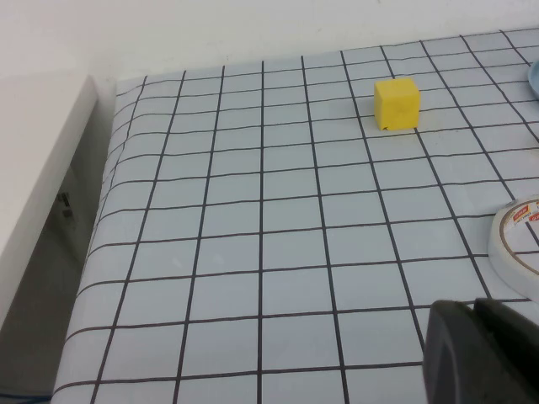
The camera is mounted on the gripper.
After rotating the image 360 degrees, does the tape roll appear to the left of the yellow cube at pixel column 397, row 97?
no

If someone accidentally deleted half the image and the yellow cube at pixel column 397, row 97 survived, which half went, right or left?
left

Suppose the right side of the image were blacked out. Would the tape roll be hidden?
yes

